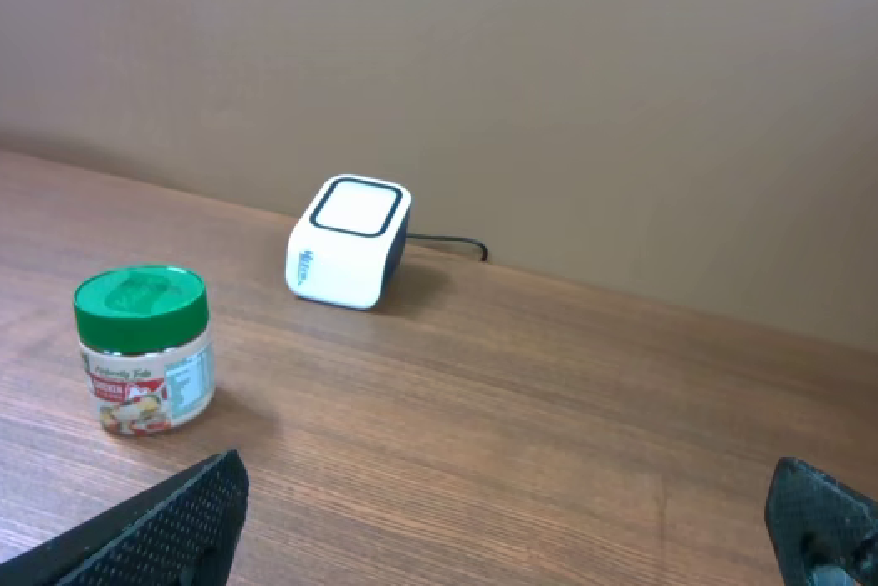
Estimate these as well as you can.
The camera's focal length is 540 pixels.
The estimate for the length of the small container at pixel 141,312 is 100mm.
